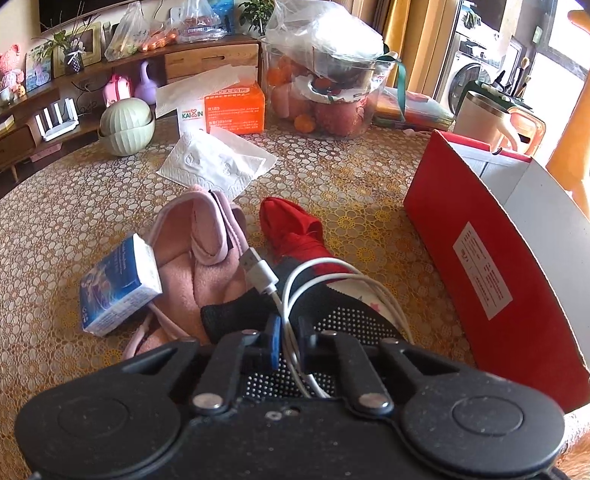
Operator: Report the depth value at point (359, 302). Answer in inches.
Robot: 6.8
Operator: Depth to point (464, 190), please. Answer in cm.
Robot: 20.6
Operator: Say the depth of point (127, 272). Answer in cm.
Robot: 16.9
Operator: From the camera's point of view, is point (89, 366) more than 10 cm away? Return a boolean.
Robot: true
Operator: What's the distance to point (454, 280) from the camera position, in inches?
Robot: 8.9
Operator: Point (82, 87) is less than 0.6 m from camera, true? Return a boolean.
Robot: false
